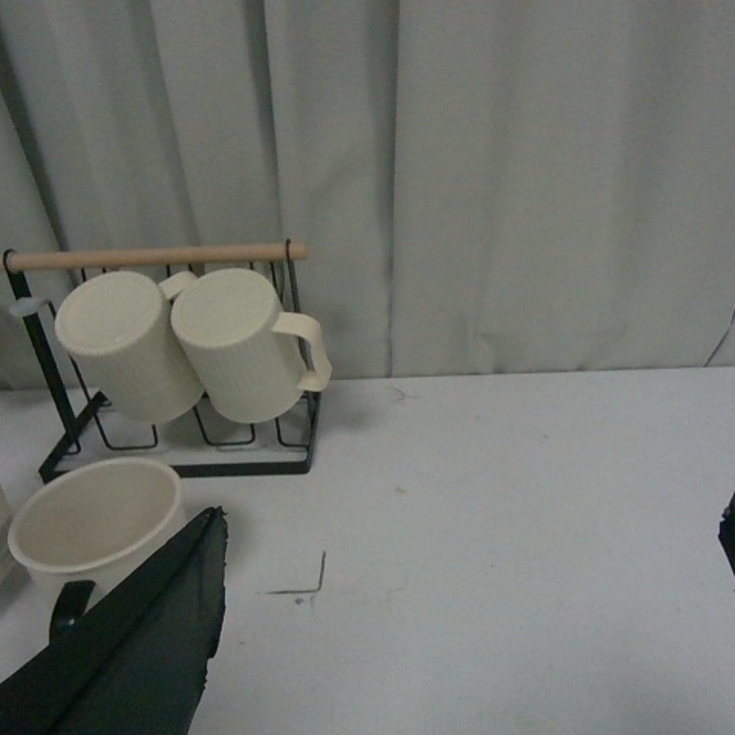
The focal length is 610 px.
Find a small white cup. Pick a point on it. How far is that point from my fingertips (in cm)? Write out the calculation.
Where the fingertips would meet: pixel (448, 511), depth ~ 10.0 cm
Small white cup: pixel (91, 527), depth ~ 39.4 cm
Forward = object depth - fingertip depth = 39.4 - 10.0 = 29.4 cm
Right of the fingertips ~ -20.9 cm
Down from the fingertips ~ 7.7 cm
Distance = sqrt(forward**2 + right**2 + down**2) = sqrt(29.4**2 + (-20.9)**2 + 7.7**2) = 36.9 cm
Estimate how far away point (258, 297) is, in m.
0.425
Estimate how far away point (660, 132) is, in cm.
47.4
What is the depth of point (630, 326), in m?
0.585
